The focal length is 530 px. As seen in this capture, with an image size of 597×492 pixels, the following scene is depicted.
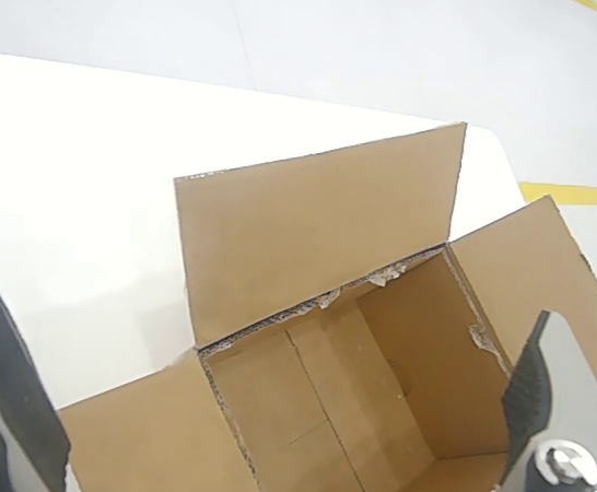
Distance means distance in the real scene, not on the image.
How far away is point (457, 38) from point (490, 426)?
2356 millimetres

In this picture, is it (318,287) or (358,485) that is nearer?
(318,287)

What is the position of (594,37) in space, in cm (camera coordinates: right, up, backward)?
(200.3, 140.8, -362.1)

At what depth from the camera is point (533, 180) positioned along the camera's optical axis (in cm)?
239.7

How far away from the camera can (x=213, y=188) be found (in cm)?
34.4

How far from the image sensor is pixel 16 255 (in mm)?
472

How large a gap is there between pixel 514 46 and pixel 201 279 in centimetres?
298.2

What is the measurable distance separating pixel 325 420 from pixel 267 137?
1.210ft

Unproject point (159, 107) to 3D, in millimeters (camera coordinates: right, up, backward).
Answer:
(-165, 163, -629)

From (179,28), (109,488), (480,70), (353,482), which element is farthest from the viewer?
(480,70)

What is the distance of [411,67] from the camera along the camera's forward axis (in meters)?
2.21

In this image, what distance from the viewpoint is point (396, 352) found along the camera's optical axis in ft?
2.02

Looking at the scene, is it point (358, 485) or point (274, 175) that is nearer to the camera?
point (274, 175)

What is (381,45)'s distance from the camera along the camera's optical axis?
2154 mm

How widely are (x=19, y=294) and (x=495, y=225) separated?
1.547ft

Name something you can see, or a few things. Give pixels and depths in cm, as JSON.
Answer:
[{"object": "box", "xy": [367, 399], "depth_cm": 59.3}]

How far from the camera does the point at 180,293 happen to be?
1.764ft

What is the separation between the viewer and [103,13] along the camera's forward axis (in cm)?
147.2
